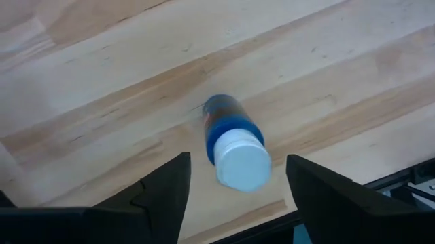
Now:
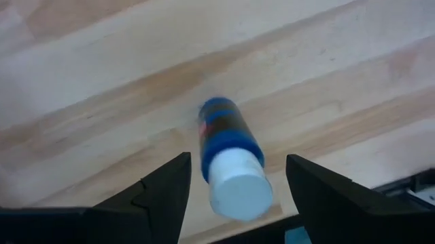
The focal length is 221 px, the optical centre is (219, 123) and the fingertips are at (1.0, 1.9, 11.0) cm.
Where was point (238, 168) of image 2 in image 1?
[241, 141]
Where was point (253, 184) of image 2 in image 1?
[255, 154]
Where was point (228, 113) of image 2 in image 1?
[229, 104]
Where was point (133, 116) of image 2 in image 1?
[142, 115]
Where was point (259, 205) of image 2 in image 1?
[259, 176]
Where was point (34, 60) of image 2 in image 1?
[52, 65]
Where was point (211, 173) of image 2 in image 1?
[216, 152]
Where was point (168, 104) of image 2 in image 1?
[174, 102]
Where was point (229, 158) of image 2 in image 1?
[231, 135]
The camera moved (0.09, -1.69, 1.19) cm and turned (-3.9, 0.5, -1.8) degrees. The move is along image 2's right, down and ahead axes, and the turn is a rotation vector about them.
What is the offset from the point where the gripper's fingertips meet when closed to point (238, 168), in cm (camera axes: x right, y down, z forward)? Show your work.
Same point in image 1: (241, 141)
Lens distortion: small
Corrected for the turn = (241, 141) rotated by (3.9, -0.5, 1.8) degrees = (239, 127)
Shift in y = 127 - 168 = -41 px
Pixels from centre = 127 - 123 = 4 px
Depth = (focal length × move down - pixels from centre × move ahead) / shift = (221 × (-1.69) - 4 × 1.19) / (-41) = (-373.49 - 4.76) / (-41) = -378.25 / (-41) = 9.2 cm
Right of the camera = (x - centre x) × depth / focal length = (238 - 219) × 9.2 / 221 = 0.8 cm
Down from the camera = (y - centre y) × depth / focal length = (168 - 123) × 9.2 / 221 = 1.9 cm
Offset = (right, down, depth) - fingertips = (0.8, 1.9, 9.2) - (1.0, 1.9, 11.0) = (-0.2, 0.0, -1.8) cm
Would closing now pinch that exact spot? yes
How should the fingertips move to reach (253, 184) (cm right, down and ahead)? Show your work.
Same point in image 1: (255, 154)
Lens distortion: small
Corrected for the turn = (255, 154) rotated by (3.9, -0.5, 1.8) degrees = (252, 140)
Shift in y = 140 - 184 = -44 px
Pixels from centre = 140 - 123 = 17 px
Depth = (focal length × move down - pixels from centre × move ahead) / shift = (221 × (-1.69) - 17 × 1.19) / (-44) = (-373.49 - 20.23) / (-44) = -393.72 / (-44) = 8.9 cm
Right of the camera = (x - centre x) × depth / focal length = (253 - 219) × 8.9 / 221 = 1.4 cm
Down from the camera = (y - centre y) × depth / focal length = (184 - 123) × 8.9 / 221 = 2.5 cm
Offset = (right, down, depth) - fingertips = (1.4, 2.5, 8.9) - (1.0, 1.9, 11.0) = (0.4, 0.6, -2.1) cm
Would closing now pinch that exact spot? yes
